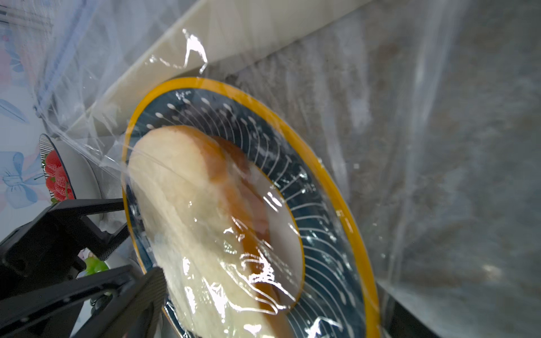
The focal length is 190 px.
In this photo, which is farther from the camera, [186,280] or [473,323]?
[186,280]

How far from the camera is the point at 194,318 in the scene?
124 mm

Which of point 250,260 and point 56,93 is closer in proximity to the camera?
point 250,260

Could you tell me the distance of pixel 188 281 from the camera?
0.391 feet

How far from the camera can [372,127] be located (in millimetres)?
88

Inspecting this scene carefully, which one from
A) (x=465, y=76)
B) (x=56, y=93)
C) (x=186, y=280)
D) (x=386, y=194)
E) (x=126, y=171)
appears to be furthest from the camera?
(x=56, y=93)

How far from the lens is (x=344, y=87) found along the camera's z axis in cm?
9.1

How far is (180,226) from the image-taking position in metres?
0.112

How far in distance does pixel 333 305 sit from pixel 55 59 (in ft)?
1.654

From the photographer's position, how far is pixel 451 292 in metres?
0.085

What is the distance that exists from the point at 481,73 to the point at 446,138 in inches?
0.87

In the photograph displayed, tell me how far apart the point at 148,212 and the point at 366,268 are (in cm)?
13.5

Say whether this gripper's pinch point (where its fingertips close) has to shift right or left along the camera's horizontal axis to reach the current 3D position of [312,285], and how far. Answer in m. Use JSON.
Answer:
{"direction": "right", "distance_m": 0.028}

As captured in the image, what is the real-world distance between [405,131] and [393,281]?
71mm

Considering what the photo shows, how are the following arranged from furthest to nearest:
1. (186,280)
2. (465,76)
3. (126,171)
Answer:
(126,171), (186,280), (465,76)

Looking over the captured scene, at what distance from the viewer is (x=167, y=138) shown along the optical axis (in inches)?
4.29

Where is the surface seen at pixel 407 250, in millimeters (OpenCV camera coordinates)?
(71, 36, 90)

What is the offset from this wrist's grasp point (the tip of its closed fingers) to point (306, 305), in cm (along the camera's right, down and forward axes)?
(2.6, 2.0, 0.9)

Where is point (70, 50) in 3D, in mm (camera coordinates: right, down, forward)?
(-274, -161, 274)

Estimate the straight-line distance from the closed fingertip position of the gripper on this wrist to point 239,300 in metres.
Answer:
0.023

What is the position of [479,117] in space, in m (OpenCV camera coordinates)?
(0.081, -0.018, 0.069)

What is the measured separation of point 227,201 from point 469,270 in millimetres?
110

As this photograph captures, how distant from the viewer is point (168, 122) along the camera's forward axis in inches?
4.93

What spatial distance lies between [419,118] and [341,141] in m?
0.031

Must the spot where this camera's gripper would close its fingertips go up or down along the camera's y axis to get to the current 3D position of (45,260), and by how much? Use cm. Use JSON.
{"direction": "down", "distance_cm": 1.9}

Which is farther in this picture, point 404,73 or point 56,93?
point 56,93

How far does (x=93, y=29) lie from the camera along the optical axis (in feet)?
0.723
